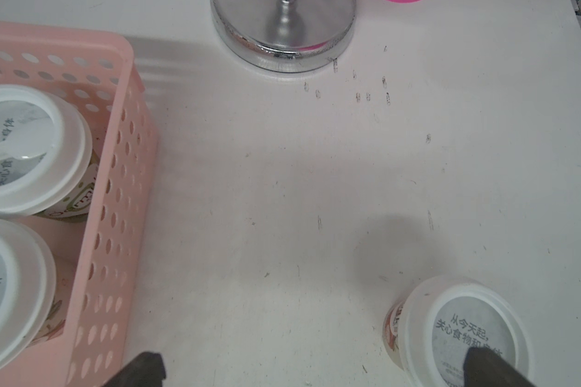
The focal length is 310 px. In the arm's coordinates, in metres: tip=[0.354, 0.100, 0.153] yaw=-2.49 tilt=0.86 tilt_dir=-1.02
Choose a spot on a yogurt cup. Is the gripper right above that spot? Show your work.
Yogurt cup: at (45, 187)
Where the gripper would land: (274, 337)
Error right in the picture ≈ -0.131 m
Error up in the picture ≈ 0.070 m
Picture right, in the arm's axes = (cos(yaw), sin(yaw)) = (cos(-2.49), sin(-2.49)) = (-0.795, -0.606)
Picture up, in the arm's axes = (-sin(yaw), cos(yaw)) = (0.606, -0.795)
Move = error right * picture right + error up * picture up = -0.131 * (-0.795, -0.606) + 0.070 * (0.606, -0.795) = (0.147, 0.024) m
New position = tip + move = (0.354, 0.100) + (0.147, 0.024) = (0.501, 0.124) m
Distance to move = sqrt(0.147^2 + 0.024^2) = 0.149 m
Lined up (within 0.02 m)? 0.149 >= 0.02, so no
